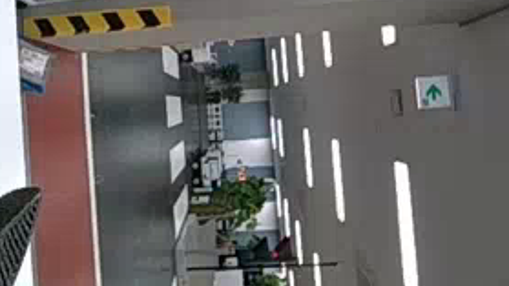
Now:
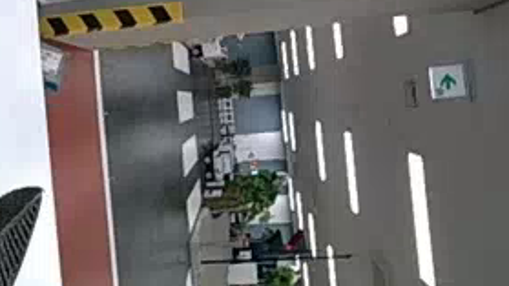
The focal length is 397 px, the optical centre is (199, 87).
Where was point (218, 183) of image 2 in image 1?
[205, 189]
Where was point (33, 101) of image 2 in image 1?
[7, 102]
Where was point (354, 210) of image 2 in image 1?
[341, 217]
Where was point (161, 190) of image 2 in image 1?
[147, 196]
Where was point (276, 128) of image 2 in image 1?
[265, 135]
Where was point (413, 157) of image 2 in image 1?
[399, 165]
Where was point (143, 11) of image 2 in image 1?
[131, 15]
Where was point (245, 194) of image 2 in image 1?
[232, 200]
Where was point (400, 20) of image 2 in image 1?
[388, 31]
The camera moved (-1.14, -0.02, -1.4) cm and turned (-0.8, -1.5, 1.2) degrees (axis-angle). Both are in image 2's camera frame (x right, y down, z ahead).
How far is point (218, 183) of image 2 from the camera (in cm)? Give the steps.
Same point in image 1: (205, 189)
Lens distortion: small
Corrected for the turn = (205, 189) rotated by (0.8, 1.5, -1.2) degrees = (217, 183)
Shift in x = 217 - 218 = -1 px, too small to triangulate
Depth ~ 924.8 cm
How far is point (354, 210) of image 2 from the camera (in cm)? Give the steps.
Same point in image 1: (341, 217)
Lens distortion: small
Corrected for the turn = (341, 217) rotated by (0.8, 1.5, -1.2) degrees = (355, 209)
Shift in x = 355 - 354 = 1 px, too small to triangulate
Depth ~ 617.9 cm
